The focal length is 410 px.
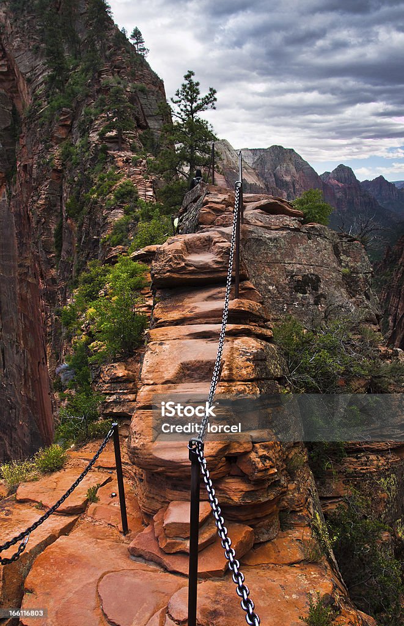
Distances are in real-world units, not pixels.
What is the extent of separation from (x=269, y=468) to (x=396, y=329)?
44.5m

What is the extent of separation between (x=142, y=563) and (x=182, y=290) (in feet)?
13.7

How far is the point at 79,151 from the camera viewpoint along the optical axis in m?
27.2

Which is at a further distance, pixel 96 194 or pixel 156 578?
pixel 96 194

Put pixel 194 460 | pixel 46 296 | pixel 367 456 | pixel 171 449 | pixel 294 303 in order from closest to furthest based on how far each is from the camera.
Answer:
pixel 194 460, pixel 171 449, pixel 367 456, pixel 294 303, pixel 46 296

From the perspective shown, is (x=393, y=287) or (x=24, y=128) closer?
(x=24, y=128)

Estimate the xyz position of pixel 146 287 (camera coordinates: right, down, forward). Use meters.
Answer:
(-1.45, -0.66, 10.75)

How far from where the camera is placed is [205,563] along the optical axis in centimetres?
397

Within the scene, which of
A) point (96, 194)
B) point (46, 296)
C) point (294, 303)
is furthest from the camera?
point (46, 296)

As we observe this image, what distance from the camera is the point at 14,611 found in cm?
400

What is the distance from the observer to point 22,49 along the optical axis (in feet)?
123

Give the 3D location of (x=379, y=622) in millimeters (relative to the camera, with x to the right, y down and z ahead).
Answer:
(2292, 3995, 5328)

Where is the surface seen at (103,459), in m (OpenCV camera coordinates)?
(-1.77, 2.63, 7.39)

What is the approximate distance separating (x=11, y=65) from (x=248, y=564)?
152ft

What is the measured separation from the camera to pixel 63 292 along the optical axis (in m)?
27.0

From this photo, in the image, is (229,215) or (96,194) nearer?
(229,215)

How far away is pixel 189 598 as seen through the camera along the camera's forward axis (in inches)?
117

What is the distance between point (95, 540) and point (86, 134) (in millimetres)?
27504

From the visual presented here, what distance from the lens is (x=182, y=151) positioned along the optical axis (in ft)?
68.2

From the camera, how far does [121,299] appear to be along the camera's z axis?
957cm

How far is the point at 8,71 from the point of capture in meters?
38.6

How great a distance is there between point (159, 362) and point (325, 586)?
3221 mm

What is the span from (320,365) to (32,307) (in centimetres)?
2823
